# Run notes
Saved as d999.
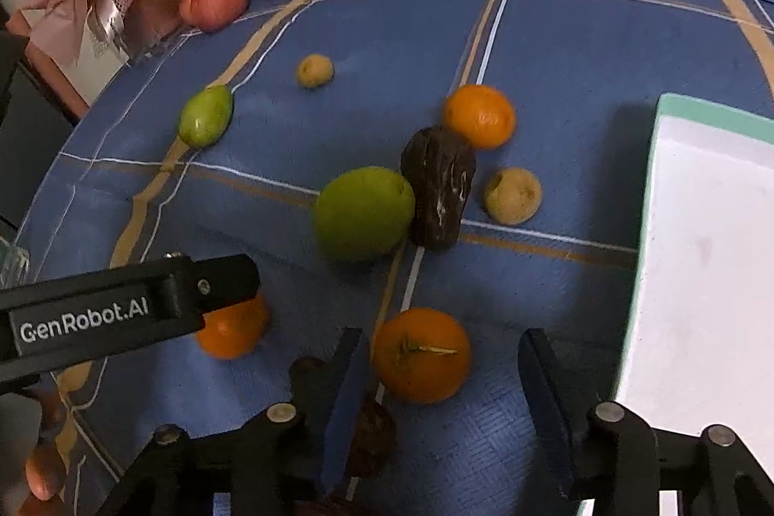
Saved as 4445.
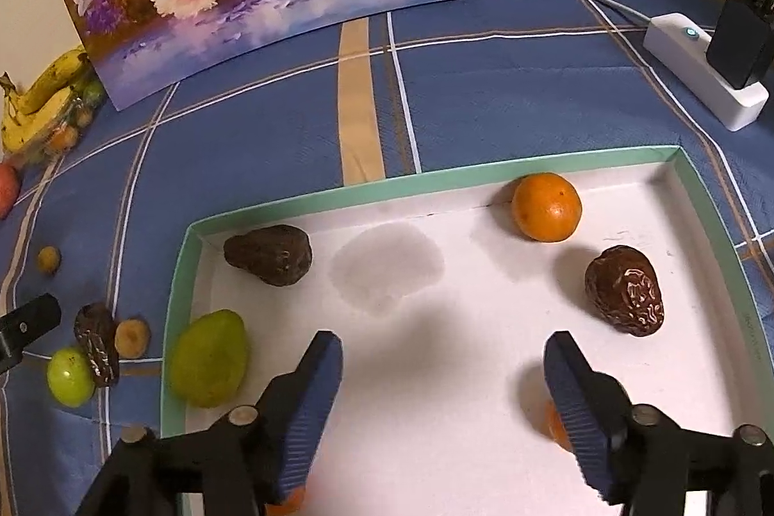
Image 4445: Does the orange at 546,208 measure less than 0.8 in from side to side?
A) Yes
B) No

B

